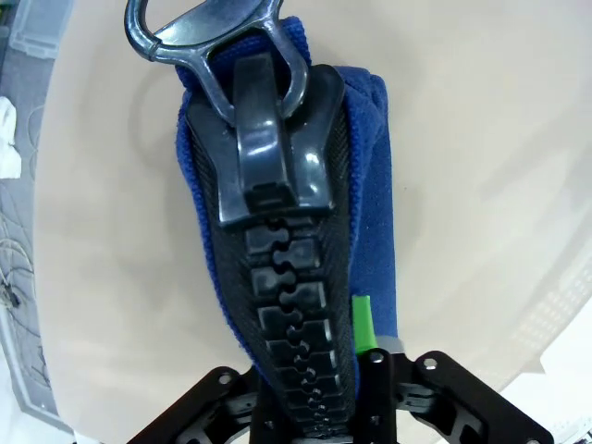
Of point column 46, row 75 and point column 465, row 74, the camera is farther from point column 46, row 75.
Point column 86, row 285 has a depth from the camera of 17.2 cm.
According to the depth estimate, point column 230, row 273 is 6.4 cm from the camera.
